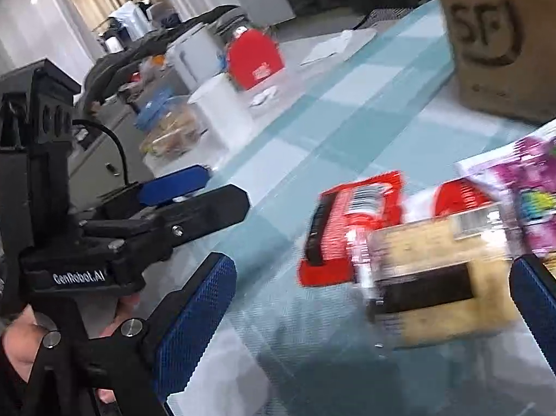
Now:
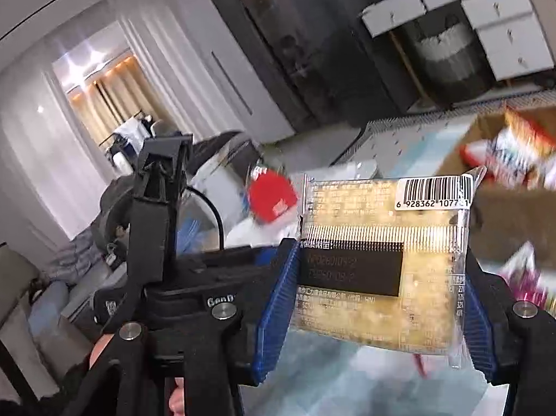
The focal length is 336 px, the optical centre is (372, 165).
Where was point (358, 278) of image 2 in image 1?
moved
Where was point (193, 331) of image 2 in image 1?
on the gripper
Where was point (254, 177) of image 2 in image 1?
[237, 35]
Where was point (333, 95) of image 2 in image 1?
out of view
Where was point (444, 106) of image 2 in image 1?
hidden
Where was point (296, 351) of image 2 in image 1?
[231, 222]
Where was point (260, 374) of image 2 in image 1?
on the gripper
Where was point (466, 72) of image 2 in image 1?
out of view
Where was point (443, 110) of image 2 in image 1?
hidden
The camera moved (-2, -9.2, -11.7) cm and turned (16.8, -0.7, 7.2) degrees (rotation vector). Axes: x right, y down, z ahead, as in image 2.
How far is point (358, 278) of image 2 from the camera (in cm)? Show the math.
Match in image 1: it moved, so can't triangulate
Depth: about 11.0 cm
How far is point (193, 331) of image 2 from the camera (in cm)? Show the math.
Match in image 1: it moves with the camera, so can't triangulate
Depth: about 6.6 cm
